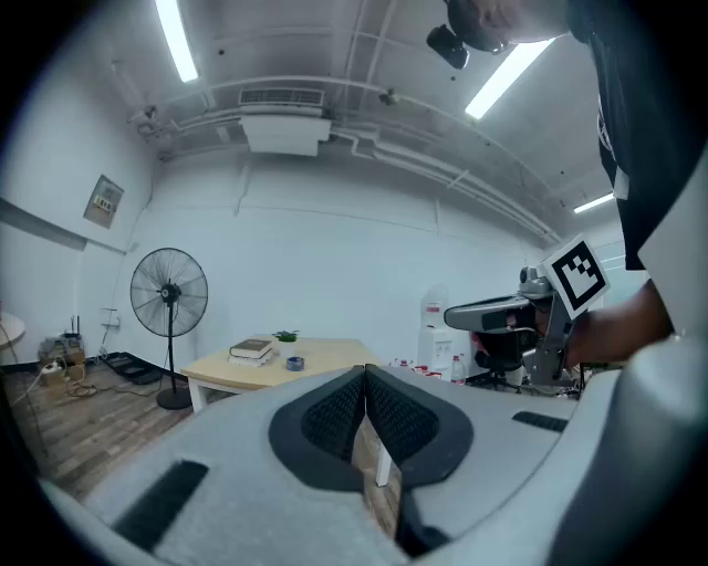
- Point [324, 195] and point [428, 219]: which of them is farther from the lens? Reply in plain English.
- Point [428, 219] lies farther out.
- How far into the scene is point [507, 208], counting from the camera? Reply in plain English.
- Roughly 6.7 feet.
- What is the distance between point [427, 216] and point [507, 208], measured point to point? Reply in plain English.
- 4.9 feet
